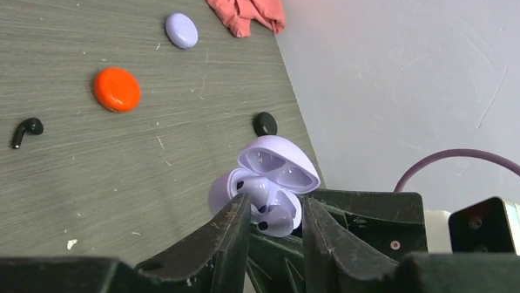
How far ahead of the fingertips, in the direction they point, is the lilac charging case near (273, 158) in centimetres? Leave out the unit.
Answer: 2.1
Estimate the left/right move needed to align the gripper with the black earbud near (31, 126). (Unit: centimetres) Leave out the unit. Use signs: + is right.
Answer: -21.5
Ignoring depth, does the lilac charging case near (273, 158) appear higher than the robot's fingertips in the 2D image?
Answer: yes
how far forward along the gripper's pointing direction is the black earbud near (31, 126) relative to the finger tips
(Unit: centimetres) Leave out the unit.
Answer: 13.2
